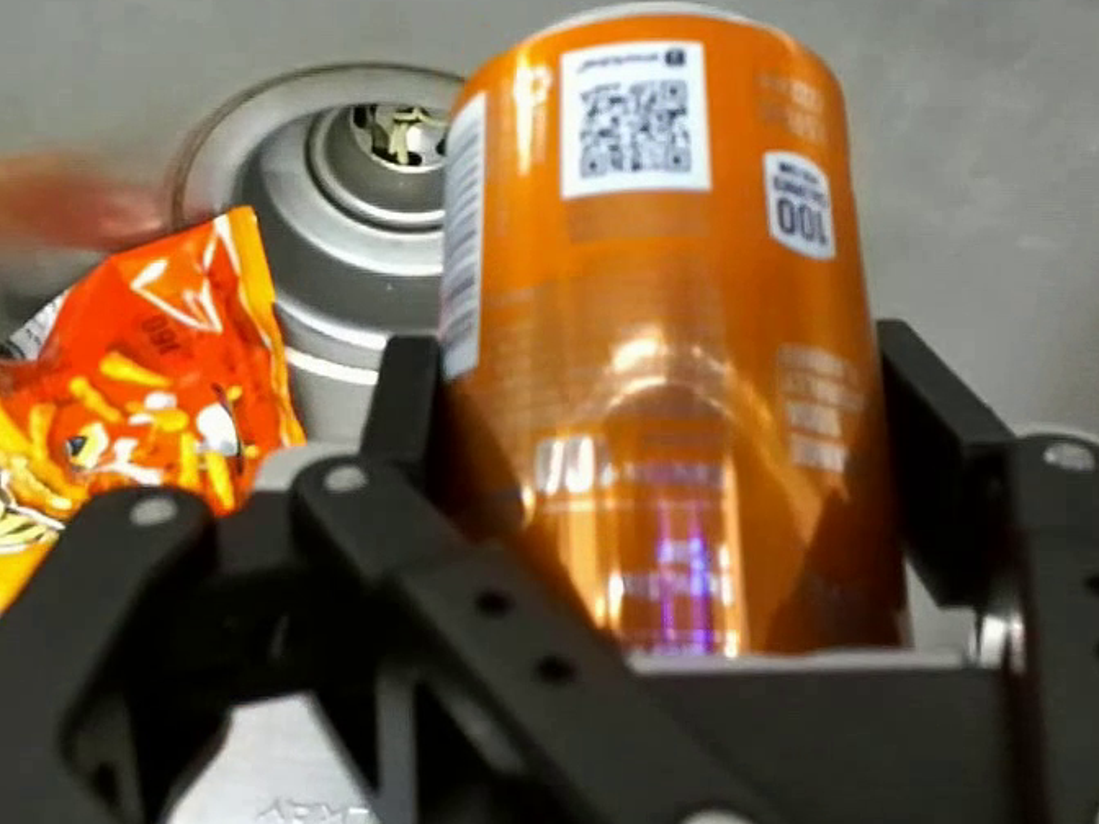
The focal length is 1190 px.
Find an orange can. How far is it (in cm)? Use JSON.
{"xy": [654, 303], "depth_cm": 13.4}
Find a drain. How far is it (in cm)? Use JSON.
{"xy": [314, 151], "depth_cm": 34.6}
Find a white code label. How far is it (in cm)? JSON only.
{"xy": [800, 197], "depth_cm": 14.4}
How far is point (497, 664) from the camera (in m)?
0.085
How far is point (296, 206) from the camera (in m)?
0.355
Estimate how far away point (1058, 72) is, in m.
0.253
